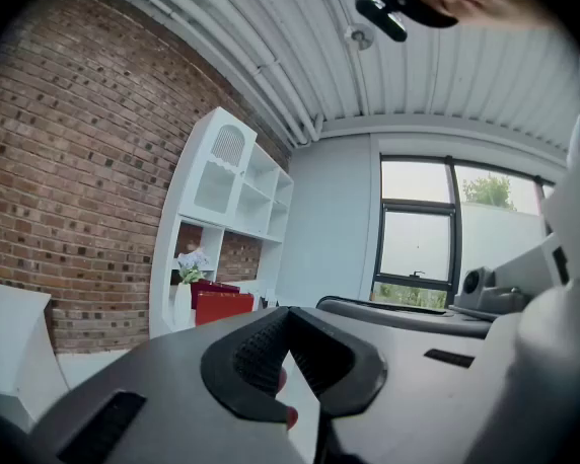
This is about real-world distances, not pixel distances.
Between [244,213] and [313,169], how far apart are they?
101.9cm

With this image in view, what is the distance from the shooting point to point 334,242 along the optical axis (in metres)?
1.504

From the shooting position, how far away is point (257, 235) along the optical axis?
1.144m

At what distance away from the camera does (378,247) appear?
4.958 ft

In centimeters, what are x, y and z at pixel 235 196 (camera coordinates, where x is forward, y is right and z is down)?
(88.1, -32.7, -21.9)

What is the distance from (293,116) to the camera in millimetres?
1539

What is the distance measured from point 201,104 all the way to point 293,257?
1.620 meters

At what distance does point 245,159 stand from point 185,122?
525mm

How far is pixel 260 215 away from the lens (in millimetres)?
1254

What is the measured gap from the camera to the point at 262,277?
1.488 metres

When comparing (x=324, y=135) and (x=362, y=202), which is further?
(x=324, y=135)

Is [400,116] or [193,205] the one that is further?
[400,116]

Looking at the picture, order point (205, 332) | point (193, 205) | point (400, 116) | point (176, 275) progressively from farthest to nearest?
point (400, 116) → point (176, 275) → point (193, 205) → point (205, 332)

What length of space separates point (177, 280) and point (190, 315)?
15.86 inches

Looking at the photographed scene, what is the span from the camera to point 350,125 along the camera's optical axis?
157.4 centimetres

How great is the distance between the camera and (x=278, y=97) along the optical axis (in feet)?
3.729

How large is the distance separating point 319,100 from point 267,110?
662mm

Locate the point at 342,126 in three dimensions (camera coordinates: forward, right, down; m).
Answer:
(1.620, 0.646, -1.302)

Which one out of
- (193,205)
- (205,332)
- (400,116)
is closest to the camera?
(205,332)

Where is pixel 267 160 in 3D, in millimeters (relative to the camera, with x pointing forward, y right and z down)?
(1190, -186, -592)

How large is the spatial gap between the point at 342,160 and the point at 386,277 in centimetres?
139.3

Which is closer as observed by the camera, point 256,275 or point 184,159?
point 184,159

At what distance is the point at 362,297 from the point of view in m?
1.293
